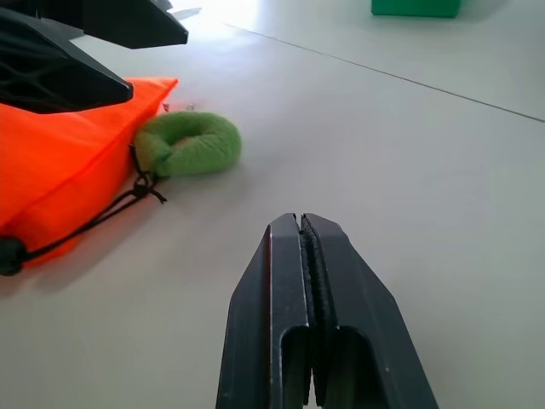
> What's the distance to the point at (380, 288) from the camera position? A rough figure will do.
Maybe 66 mm.
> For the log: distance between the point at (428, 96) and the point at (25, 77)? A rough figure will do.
247 mm
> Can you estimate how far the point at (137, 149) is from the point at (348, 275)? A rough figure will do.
About 185 mm.
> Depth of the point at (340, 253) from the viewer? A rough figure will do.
The point at (340, 253) sits about 71 mm away.
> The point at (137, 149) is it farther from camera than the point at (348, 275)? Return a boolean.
true
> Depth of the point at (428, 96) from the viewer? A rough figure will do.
249 mm from the camera.
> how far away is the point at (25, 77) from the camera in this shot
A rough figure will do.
The point at (25, 77) sits about 106 mm away.
